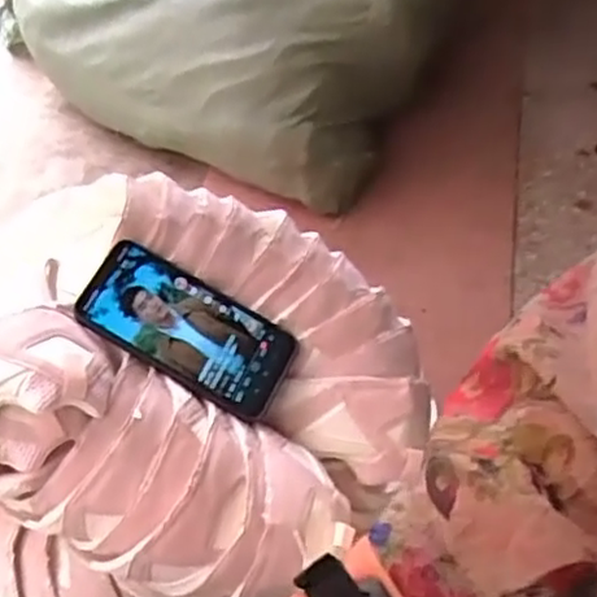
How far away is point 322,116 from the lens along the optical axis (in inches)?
45.33

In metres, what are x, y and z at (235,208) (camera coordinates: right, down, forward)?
(-0.053, -0.076, 0.643)

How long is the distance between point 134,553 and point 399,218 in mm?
874

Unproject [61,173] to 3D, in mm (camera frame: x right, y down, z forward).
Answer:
(-417, -220, 1313)

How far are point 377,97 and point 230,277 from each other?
0.718m

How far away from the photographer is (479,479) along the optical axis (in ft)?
1.081

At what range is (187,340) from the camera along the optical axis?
0.586 m

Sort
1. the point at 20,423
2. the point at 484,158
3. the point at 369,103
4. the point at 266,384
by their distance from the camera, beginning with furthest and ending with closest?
the point at 484,158 > the point at 369,103 > the point at 266,384 > the point at 20,423

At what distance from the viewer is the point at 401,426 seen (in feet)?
2.055

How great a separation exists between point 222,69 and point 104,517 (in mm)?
774

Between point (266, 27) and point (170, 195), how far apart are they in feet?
1.793

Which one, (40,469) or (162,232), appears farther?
(162,232)

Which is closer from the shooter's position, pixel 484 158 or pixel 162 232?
pixel 162 232

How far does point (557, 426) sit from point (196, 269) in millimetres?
350

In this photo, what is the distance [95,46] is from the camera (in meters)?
1.199

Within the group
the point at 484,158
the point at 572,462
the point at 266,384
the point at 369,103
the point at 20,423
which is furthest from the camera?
the point at 484,158

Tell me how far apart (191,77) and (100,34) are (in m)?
0.183

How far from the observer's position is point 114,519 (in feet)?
1.727

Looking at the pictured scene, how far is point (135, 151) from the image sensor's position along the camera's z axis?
1.350 metres

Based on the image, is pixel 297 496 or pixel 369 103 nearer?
pixel 297 496

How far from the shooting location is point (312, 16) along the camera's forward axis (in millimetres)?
1100

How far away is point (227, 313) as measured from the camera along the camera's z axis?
0.603 meters

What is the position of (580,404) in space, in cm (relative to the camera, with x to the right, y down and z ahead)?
(11.2, 4.2, 32.2)
